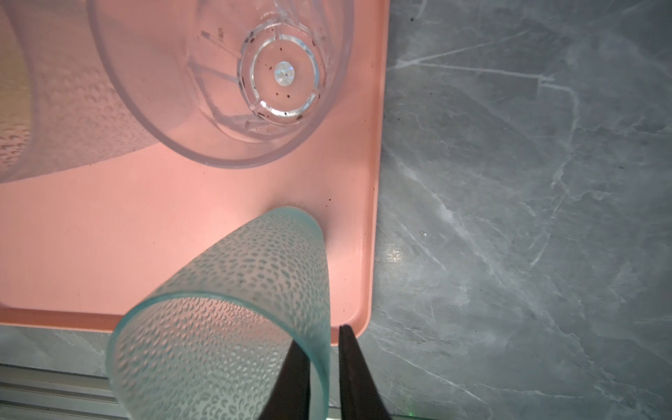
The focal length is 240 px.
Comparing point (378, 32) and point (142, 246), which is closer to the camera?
point (378, 32)

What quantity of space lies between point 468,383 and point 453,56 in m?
0.264

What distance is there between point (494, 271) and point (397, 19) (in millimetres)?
188

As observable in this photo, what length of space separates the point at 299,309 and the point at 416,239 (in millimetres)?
133

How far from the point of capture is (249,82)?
0.161 m

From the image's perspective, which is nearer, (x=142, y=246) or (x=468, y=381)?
(x=142, y=246)

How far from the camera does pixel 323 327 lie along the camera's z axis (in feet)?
0.295

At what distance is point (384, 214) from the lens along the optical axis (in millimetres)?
184

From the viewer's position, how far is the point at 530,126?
15.9 cm

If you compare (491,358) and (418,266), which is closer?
(418,266)

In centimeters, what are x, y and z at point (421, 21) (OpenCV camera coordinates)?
(5.8, -10.7, 14.7)

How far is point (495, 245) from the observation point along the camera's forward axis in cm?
18.4

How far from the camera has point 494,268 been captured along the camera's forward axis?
0.190 m

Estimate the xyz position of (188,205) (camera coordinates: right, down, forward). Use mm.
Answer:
(-113, 0, 190)

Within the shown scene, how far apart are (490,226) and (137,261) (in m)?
0.296

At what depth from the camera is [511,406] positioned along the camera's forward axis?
228mm

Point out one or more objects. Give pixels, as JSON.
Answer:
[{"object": "frosted tumbler", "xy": [233, 319]}]

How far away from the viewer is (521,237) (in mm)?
181
